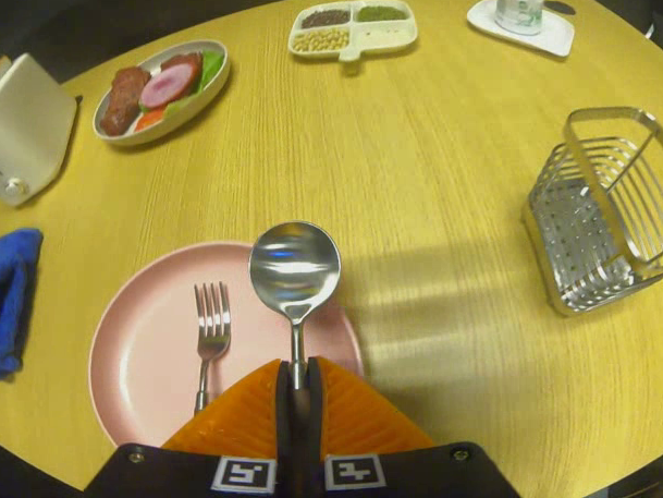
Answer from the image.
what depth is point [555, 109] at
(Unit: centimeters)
25.8 cm
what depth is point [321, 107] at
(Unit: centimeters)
29.4 cm
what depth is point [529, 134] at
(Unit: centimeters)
25.3 cm
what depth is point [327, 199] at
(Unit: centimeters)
25.8 cm
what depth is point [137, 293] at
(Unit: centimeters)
23.1 cm
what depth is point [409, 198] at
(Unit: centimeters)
24.8 cm
